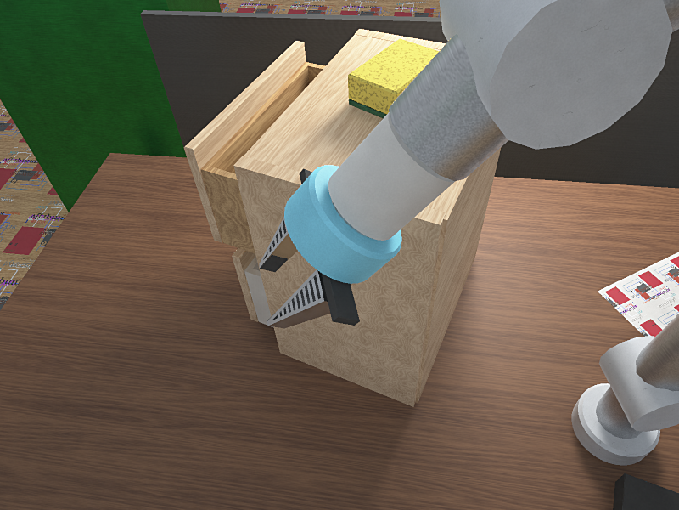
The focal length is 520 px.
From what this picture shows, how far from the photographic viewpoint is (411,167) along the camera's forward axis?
25.1cm

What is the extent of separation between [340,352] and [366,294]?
0.145m

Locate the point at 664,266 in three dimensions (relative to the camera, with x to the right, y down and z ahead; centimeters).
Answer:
(50.8, 1.8, 81.0)

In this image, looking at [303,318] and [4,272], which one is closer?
[303,318]

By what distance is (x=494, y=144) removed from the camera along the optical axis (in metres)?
0.240

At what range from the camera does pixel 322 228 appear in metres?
0.276

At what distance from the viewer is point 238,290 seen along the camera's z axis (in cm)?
81.5

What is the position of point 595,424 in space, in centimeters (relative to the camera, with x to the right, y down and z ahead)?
(30.4, 20.1, 61.5)

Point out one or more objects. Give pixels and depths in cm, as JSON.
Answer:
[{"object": "sponge", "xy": [387, 76], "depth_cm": 51.1}]

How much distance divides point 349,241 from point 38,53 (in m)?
1.731

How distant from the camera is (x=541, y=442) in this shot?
0.639 metres

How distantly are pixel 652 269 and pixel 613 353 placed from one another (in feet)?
1.053

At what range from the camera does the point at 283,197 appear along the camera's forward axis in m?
0.485

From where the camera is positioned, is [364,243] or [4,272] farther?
[4,272]

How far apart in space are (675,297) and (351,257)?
69.9cm

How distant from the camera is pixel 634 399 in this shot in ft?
1.740

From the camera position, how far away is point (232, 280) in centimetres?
82.8

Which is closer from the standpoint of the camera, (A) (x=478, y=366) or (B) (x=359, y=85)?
(B) (x=359, y=85)
